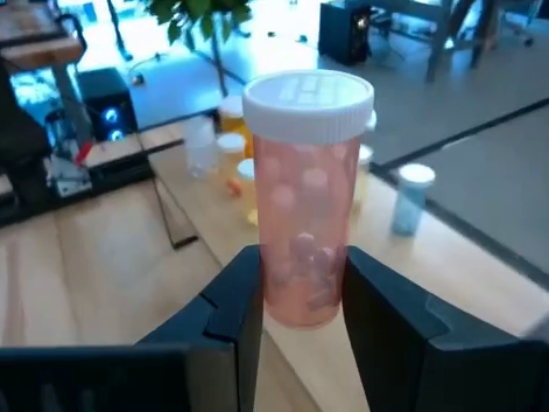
- true distance the pinkish medicine bottle @ 304,194 to the point at 528,321: 265 millimetres
- the pinkish medicine bottle @ 304,194 vs the point at 7,280 closest: the pinkish medicine bottle @ 304,194
- the point at 164,144 distance to camera: 739 millimetres
- shallower of the point at 528,321 and the point at 229,99: the point at 528,321
